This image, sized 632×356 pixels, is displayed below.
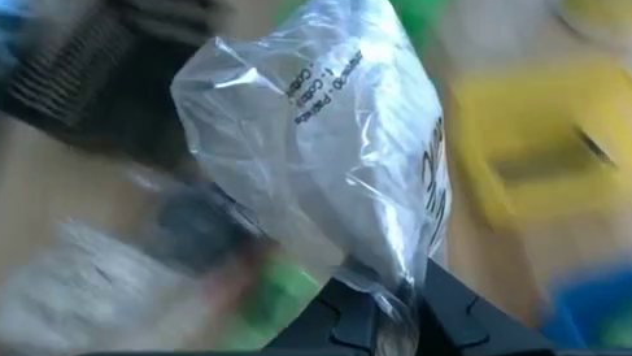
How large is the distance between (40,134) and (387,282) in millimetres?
364

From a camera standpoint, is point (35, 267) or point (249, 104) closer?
point (249, 104)

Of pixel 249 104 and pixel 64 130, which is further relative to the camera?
pixel 64 130

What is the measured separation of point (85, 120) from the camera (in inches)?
13.02

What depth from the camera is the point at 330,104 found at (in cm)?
9.3

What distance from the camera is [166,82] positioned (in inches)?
14.79

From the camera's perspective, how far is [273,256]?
28.4 centimetres

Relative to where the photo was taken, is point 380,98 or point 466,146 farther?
point 466,146

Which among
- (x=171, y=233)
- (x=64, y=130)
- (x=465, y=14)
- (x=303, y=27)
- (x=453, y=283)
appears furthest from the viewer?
(x=465, y=14)

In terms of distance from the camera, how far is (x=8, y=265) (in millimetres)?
299

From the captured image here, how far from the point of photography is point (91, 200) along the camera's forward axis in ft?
1.06

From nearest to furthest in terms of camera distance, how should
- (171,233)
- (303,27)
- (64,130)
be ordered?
1. (303,27)
2. (171,233)
3. (64,130)

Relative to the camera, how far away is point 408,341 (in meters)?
0.08

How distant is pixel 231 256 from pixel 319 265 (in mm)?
202

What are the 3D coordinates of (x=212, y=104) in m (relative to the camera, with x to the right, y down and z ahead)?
(-0.024, -0.017, 0.103)

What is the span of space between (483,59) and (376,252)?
371 mm

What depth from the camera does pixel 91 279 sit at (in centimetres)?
25.6

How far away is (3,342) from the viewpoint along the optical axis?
264 mm

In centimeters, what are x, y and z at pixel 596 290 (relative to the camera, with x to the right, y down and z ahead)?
(16.6, 6.6, 23.4)

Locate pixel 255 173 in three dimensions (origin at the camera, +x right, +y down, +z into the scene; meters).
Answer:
(-0.014, -0.001, 0.098)

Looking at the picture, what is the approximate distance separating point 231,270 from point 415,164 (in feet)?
0.71

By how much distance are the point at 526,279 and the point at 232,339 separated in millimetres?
205

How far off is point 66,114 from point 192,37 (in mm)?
125
